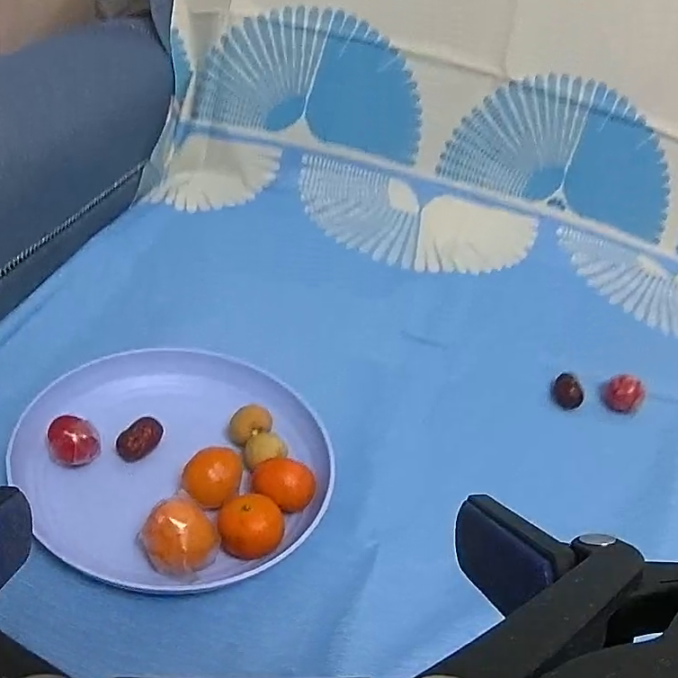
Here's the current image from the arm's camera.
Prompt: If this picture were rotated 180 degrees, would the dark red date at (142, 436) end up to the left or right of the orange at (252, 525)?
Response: right

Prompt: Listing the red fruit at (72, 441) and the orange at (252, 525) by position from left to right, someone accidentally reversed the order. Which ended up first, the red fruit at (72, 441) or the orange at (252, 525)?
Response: the orange

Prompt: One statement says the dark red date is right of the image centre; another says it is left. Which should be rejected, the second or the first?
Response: the first

